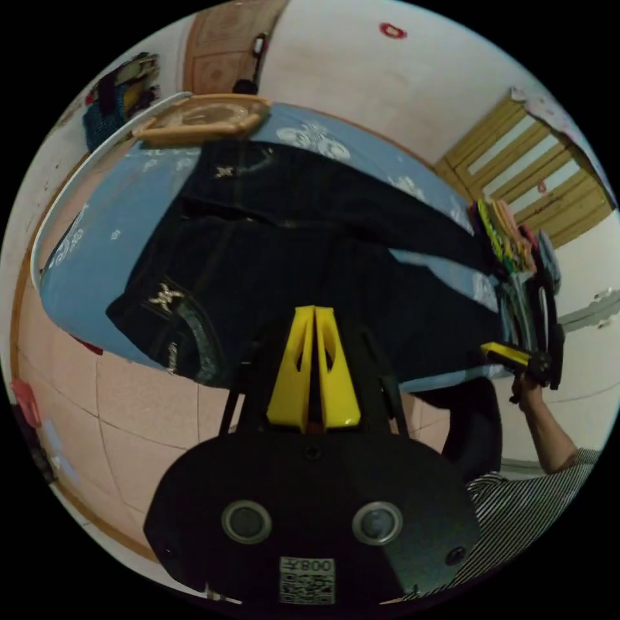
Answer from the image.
Seen from the camera, the spot at pixel (x=397, y=306) lies at a depth of 39.2 cm.
Seen from the camera, the spot at pixel (x=370, y=157) lies at a depth of 57.8 cm.
Seen from the camera, the spot at pixel (x=168, y=279) lies at a depth of 25.3 cm.
Seen from the camera, the spot at pixel (x=320, y=172) lies at a depth of 43.5 cm.
Seen from the camera, the spot at pixel (x=399, y=174) lies at a depth of 61.5 cm.
Seen from the camera, the spot at pixel (x=472, y=307) lies at a depth of 54.2 cm.
